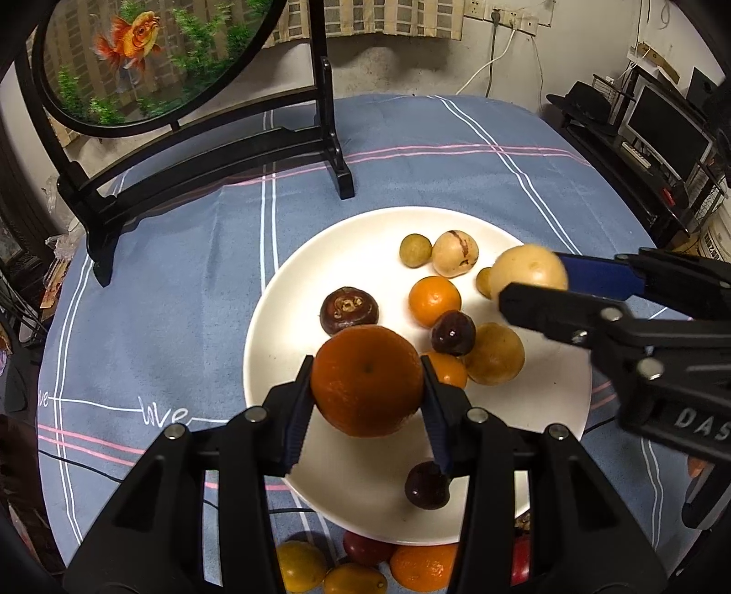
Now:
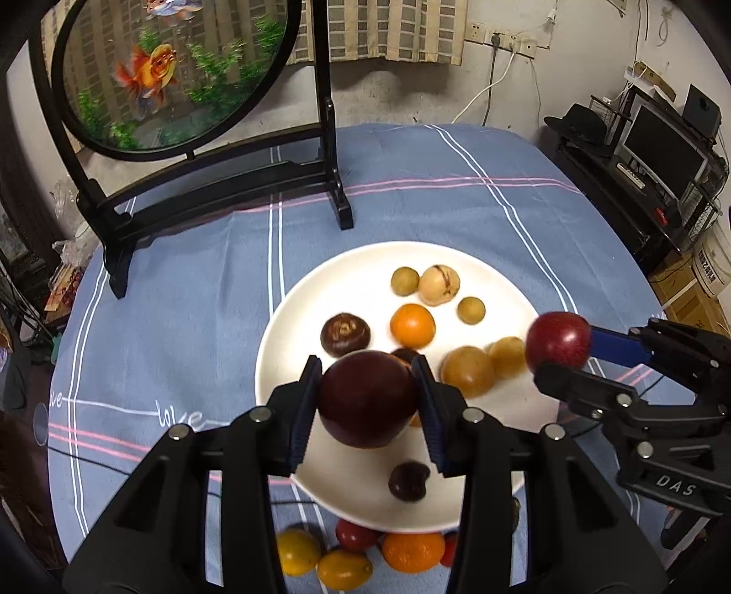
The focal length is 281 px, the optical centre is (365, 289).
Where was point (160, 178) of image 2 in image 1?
[144, 153]
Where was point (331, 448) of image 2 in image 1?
[336, 447]
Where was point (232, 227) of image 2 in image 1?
[222, 201]
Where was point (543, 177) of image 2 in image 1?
[555, 147]
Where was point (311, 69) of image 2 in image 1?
[305, 46]
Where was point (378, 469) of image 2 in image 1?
[389, 473]
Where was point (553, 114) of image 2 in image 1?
[555, 92]
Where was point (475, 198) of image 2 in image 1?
[486, 165]
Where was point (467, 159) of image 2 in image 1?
[475, 127]
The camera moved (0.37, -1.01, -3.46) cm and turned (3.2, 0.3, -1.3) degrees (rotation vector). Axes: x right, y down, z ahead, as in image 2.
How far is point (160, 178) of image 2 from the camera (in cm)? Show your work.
Same point in image 1: (144, 153)
Lens distortion: too large to triangulate
Depth ≈ 25.8 cm
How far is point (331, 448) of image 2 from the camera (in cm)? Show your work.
Same point in image 1: (336, 447)
Lens distortion: too large to triangulate
Depth ≈ 18.9 cm
